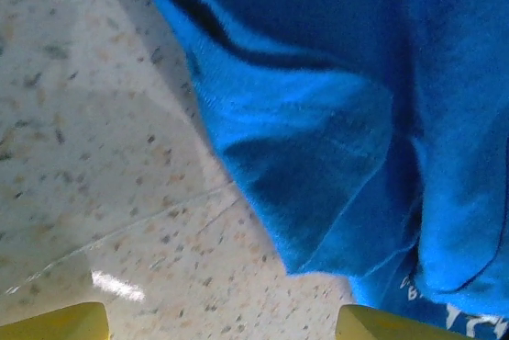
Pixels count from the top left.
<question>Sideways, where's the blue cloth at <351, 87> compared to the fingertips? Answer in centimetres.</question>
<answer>3.3 centimetres right, approximately.</answer>
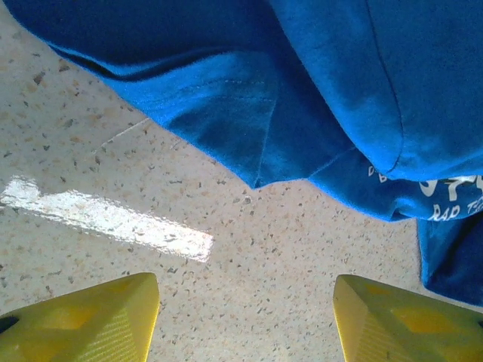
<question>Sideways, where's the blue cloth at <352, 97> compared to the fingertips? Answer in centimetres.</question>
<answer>4.7 centimetres right, approximately.</answer>
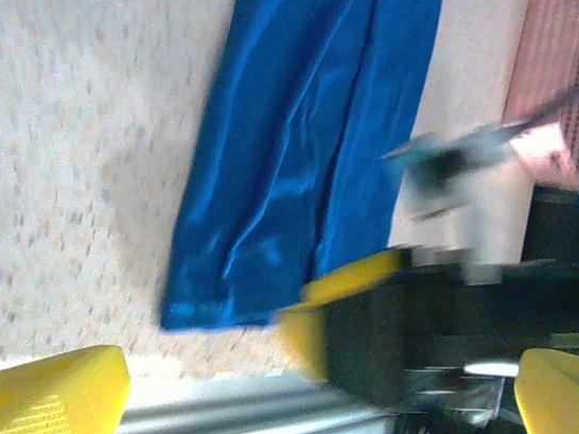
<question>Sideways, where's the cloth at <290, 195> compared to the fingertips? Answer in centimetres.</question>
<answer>2.4 centimetres left, approximately.</answer>
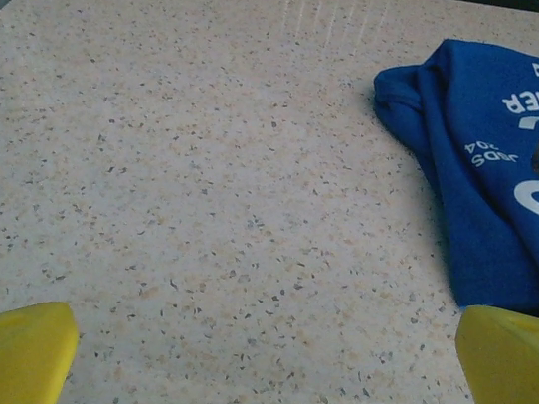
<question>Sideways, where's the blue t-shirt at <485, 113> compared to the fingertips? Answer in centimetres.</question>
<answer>12.9 centimetres right, approximately.</answer>
